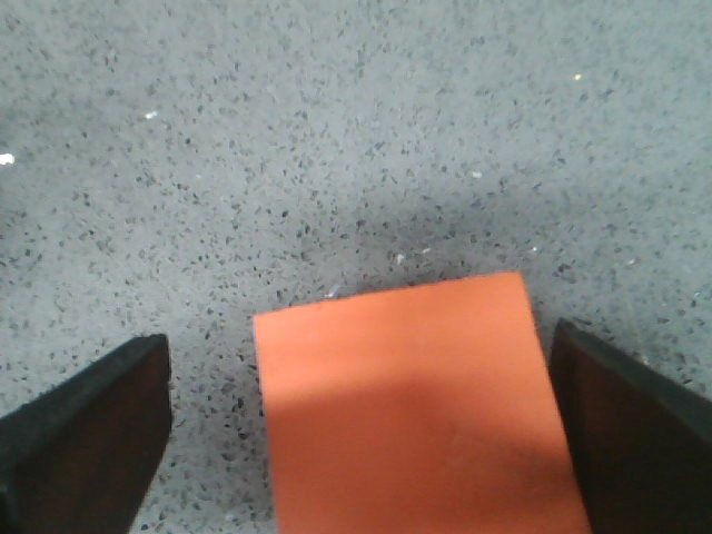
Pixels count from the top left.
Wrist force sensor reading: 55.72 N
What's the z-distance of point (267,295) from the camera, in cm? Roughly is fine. 18 cm
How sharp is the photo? The photo is rather soft, and the dark gripper fingers near the edges are blurry.
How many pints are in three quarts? Six pints
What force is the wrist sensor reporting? The wrist force sensor reports 55.72 N.
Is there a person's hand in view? No
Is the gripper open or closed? Open
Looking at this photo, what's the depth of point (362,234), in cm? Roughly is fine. 19 cm
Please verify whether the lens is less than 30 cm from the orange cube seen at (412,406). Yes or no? yes
